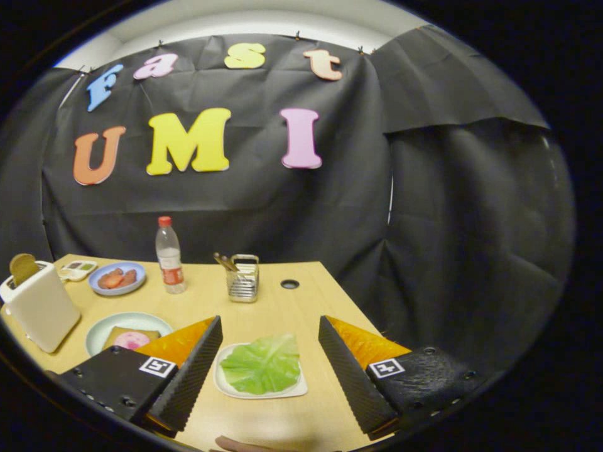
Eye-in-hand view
Q1. Locate a wooden table and estimate the distance from the camera (centimeters). Don't guess: give null if it isn't shown.
A1. (274, 307), 47 centimetres

